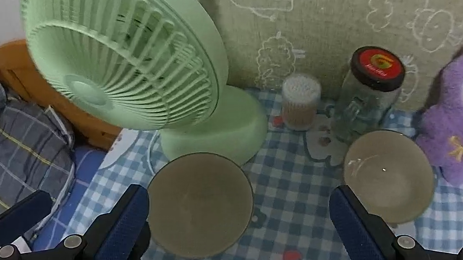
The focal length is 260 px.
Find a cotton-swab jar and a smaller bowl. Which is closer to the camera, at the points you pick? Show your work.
Cotton-swab jar: pixel (300, 102), depth ≈ 34.9 cm
Smaller bowl: pixel (388, 176), depth ≈ 29.6 cm
Comparison: 29.6 < 34.9
Answer: smaller bowl
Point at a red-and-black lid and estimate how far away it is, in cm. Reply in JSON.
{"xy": [379, 68], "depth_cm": 27.1}
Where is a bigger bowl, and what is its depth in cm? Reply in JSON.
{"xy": [200, 205], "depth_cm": 30.9}
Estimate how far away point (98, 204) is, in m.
0.346
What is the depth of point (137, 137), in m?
0.424
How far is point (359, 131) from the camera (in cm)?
32.6
